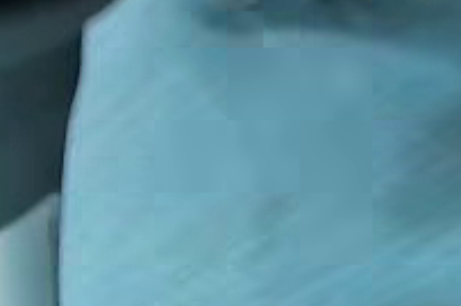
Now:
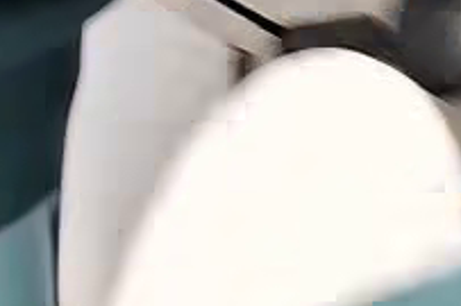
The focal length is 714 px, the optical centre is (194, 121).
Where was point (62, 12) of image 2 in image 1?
on the gripper
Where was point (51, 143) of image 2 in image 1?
on the gripper
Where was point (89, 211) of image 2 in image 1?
hidden
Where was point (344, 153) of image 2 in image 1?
out of view
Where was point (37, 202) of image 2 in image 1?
on the gripper
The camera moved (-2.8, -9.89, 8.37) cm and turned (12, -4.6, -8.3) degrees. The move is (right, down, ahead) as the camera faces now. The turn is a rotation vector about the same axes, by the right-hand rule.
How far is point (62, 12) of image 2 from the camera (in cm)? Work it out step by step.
Match in image 1: it moves with the camera, so can't triangulate
Depth ≈ 6.1 cm
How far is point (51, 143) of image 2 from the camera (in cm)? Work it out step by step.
Match in image 1: it moves with the camera, so can't triangulate
Depth ≈ 7.2 cm
